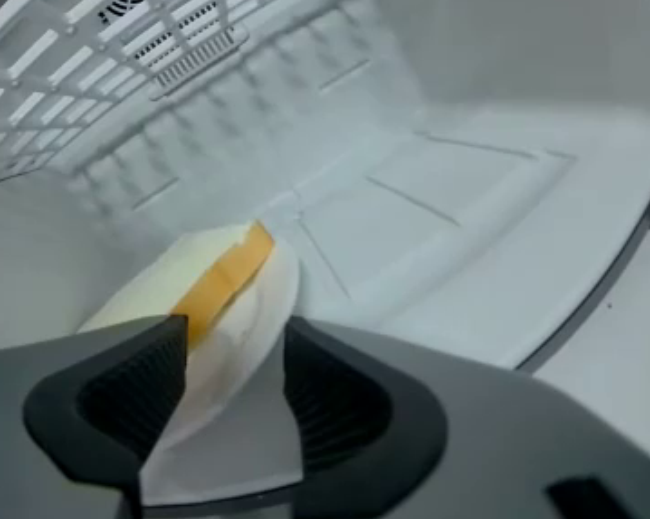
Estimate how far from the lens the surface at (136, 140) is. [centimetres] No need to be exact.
18 centimetres
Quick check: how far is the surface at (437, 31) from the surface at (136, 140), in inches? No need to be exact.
11 inches
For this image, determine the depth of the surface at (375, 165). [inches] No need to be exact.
9 inches
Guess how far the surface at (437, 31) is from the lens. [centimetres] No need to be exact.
17 centimetres
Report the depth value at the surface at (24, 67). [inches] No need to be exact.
2 inches
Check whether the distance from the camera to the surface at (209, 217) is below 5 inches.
No
